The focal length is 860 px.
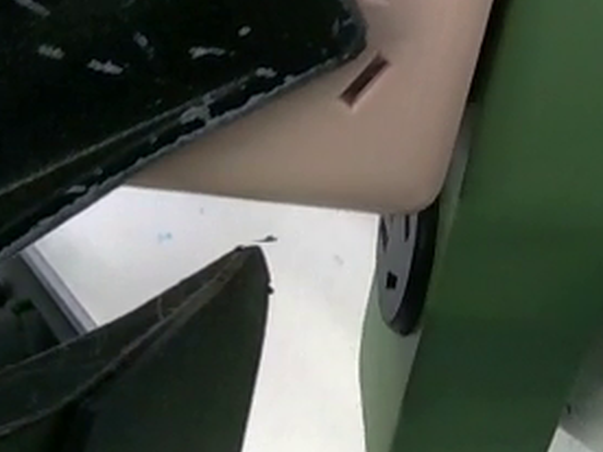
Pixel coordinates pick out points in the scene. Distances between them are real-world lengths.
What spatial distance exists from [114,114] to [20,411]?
3.1 cm

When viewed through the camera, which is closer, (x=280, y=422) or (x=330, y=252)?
(x=330, y=252)

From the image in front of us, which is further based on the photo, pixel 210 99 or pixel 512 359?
pixel 512 359

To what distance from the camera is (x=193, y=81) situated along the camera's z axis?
0.311ft

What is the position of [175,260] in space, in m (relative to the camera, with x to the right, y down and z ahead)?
(-0.048, 0.013, 0.355)

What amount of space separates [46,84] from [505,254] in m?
0.07

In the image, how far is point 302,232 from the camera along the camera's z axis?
0.856ft

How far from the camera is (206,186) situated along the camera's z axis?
0.367 feet

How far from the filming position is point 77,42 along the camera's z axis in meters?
0.09

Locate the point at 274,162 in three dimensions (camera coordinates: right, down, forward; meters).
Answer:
(-0.003, -0.008, 0.110)

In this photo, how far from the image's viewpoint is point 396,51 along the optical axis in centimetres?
10.3

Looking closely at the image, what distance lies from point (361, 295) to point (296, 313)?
0.134ft

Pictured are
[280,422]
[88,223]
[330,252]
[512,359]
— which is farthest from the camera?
[88,223]

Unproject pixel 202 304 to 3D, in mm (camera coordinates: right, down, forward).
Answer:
(-13, 11, 123)

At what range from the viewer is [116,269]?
0.42m

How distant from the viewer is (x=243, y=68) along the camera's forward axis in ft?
0.31

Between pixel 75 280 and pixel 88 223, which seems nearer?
pixel 88 223

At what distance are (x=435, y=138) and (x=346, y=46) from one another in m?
0.02

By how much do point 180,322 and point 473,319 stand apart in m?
0.04

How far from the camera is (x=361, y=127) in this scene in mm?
108

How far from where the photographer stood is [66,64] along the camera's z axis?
0.09 meters

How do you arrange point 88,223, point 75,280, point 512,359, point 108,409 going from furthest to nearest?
point 75,280, point 88,223, point 512,359, point 108,409
